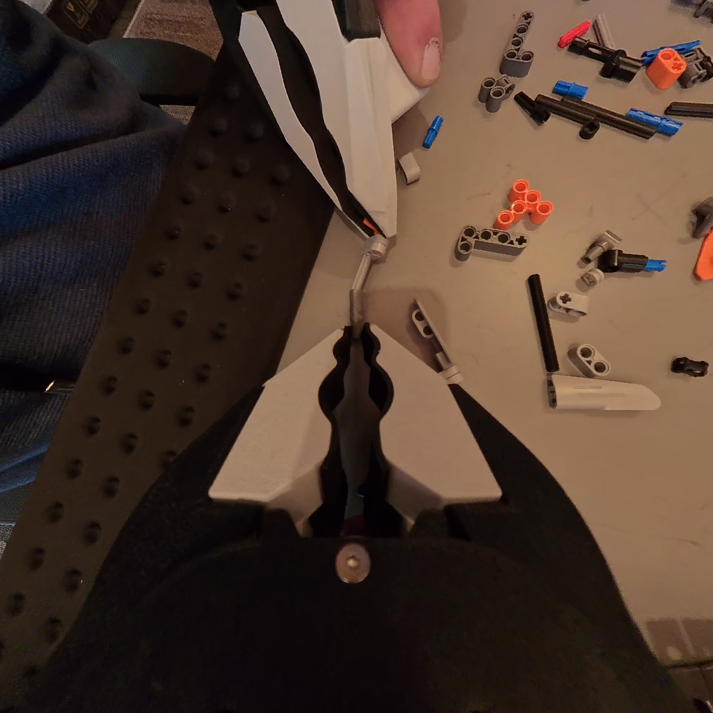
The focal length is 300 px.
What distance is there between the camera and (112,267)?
0.179m

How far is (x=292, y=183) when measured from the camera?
0.513 ft

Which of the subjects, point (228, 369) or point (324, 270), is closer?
point (228, 369)

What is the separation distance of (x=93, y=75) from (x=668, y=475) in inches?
14.99

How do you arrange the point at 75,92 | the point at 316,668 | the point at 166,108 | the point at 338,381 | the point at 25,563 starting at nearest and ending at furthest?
the point at 316,668 < the point at 338,381 < the point at 25,563 < the point at 75,92 < the point at 166,108

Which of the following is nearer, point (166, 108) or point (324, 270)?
point (324, 270)

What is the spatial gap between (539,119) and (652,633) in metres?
0.236

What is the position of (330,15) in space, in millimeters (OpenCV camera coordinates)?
(-8, -105, 92)

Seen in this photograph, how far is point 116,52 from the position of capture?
41.4 centimetres

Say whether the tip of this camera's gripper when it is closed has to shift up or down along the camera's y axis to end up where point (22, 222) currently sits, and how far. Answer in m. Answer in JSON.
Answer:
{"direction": "up", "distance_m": 0.053}

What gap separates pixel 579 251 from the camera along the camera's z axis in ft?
0.477

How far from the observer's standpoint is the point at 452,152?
0.165 m

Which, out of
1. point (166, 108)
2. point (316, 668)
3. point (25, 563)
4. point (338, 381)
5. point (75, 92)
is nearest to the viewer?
point (316, 668)

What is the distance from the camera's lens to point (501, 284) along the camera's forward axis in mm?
149

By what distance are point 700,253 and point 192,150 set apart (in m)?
0.260

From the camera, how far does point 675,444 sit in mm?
126

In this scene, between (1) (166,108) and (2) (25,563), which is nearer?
(2) (25,563)

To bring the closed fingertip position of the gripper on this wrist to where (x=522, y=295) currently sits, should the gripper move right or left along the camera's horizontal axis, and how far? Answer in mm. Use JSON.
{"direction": "right", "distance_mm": 81}

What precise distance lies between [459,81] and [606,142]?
0.282 ft

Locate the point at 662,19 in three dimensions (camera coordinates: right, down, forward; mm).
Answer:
(161, -177, 157)

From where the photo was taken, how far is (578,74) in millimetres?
160

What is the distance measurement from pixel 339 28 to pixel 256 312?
0.349 feet

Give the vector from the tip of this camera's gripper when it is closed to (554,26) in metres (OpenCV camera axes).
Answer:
(0.110, -0.169, 0.014)

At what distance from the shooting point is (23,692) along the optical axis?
0.429 ft

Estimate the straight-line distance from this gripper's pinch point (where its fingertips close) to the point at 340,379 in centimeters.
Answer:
5.4

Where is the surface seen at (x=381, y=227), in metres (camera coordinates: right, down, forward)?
(0.011, -0.059, 0.136)

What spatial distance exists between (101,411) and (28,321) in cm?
6.7
